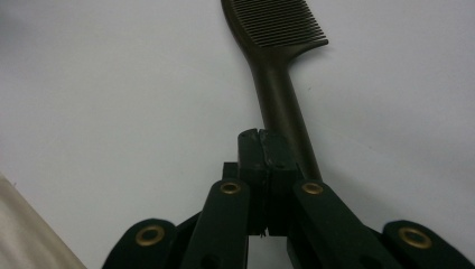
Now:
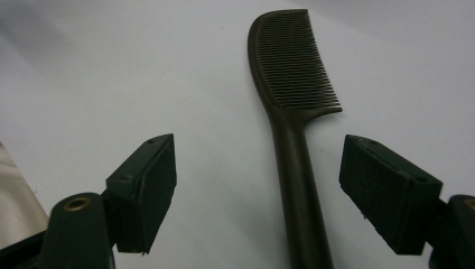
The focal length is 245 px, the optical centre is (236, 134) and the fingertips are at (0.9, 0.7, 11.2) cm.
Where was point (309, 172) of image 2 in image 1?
[295, 108]
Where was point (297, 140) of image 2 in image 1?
[279, 76]
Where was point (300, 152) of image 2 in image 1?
[286, 90]
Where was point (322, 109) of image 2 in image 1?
[306, 44]
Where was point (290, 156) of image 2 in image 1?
[275, 96]
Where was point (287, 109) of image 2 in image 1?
[267, 48]
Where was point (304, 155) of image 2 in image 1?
[290, 92]
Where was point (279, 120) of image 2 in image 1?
[259, 60]
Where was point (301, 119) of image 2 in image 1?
[284, 57]
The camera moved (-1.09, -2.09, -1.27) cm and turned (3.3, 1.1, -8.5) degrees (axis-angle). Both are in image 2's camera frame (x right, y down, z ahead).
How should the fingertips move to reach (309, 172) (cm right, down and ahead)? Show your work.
In image 1: (295, 108)
Lens distortion: small
Corrected for the turn = (295, 108) rotated by (-3.3, -1.1, 8.5) degrees = (292, 131)
Disparity in y = 131 − 172 = -41 px
Pixels from centre = 131 − 134 = -3 px
Depth = (focal length × move down − pixels from centre × move ahead) / disparity = (245 × (-2.09) − (-3) × (-1.27)) / (-41) = (-512.05 − 3.81) / (-41) = -515.86 / (-41) = 12.6 cm
Right of the camera = (x − centre x) × depth / focal length = (309 − 236) × 12.6 / 245 = 3.8 cm
Down from the camera = (y − centre y) × depth / focal length = (172 − 134) × 12.6 / 245 = 2.0 cm
Offset = (right, down, depth) − fingertips = (3.8, 2.0, 12.6) − (0.9, 0.7, 11.2) = (2.9, 1.3, 1.4) cm
Would the fingertips close on that exact spot? maybe
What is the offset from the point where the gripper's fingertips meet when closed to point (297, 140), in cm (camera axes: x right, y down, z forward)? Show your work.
In image 1: (279, 76)
Lens distortion: small
Corrected for the turn = (279, 76) rotated by (-3.3, -1.1, 8.5) degrees = (281, 97)
Disparity in y = 97 − 140 = -43 px
Pixels from centre = 97 − 134 = -37 px
Depth = (focal length × move down − pixels from centre × move ahead) / disparity = (245 × (-2.09) − (-37) × (-1.27)) / (-43) = (-512.05 − 46.99) / (-43) = -559.04 / (-43) = 13.0 cm
Right of the camera = (x − centre x) × depth / focal length = (297 − 236) × 13.0 / 245 = 3.2 cm
Down from the camera = (y − centre y) × depth / focal length = (140 − 134) × 13.0 / 245 = 0.3 cm
Offset = (right, down, depth) − fingertips = (3.2, 0.3, 13.0) − (0.9, 0.7, 11.2) = (2.3, -0.4, 1.8) cm
Would the fingertips close on that exact spot? no
